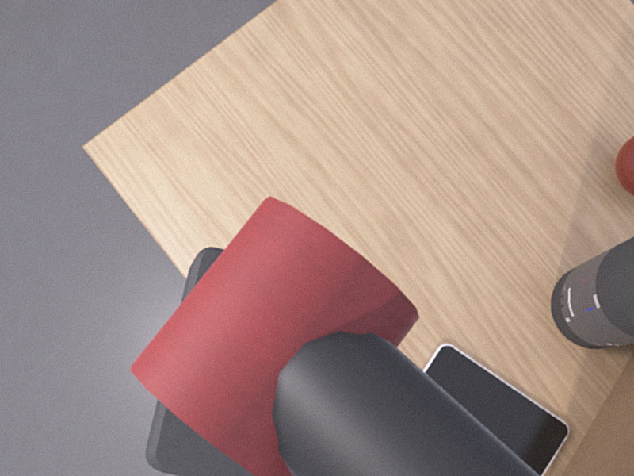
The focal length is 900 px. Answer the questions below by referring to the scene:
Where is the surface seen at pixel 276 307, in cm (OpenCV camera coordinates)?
(-1.4, 2.4, 30.8)

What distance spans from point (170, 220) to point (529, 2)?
1.505 ft

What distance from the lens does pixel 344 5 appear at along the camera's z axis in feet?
3.247

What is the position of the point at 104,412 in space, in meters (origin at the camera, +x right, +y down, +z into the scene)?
(-0.364, 0.299, 1.535)

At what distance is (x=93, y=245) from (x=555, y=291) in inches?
36.49

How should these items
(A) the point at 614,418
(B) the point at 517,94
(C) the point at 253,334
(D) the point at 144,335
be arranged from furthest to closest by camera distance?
(D) the point at 144,335 > (B) the point at 517,94 > (A) the point at 614,418 > (C) the point at 253,334

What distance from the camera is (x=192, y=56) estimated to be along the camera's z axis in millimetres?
1649

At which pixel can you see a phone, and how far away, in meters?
(500, 407), 0.903 meters

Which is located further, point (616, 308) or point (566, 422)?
point (566, 422)

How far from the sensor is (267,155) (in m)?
0.960

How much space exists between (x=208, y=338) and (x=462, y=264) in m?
0.656

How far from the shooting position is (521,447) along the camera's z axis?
0.896 m

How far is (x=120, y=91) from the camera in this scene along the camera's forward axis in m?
1.638

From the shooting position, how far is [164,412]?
1.440 feet

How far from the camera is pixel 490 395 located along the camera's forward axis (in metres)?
0.906

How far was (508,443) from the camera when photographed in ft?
2.944

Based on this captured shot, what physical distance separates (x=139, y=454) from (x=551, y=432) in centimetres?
84.0
